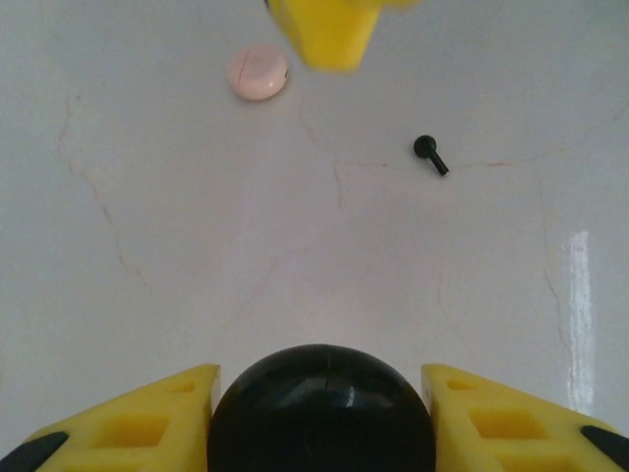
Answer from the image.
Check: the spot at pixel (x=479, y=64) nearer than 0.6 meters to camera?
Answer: Yes
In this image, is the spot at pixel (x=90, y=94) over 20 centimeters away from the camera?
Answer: Yes
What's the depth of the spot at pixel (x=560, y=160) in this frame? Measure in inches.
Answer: 10.4 inches
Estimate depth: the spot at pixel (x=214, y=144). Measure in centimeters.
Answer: 31.6 centimeters
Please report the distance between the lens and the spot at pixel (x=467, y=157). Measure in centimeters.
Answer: 27.6 centimeters
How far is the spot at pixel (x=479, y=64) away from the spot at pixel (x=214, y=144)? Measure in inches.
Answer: 8.4 inches
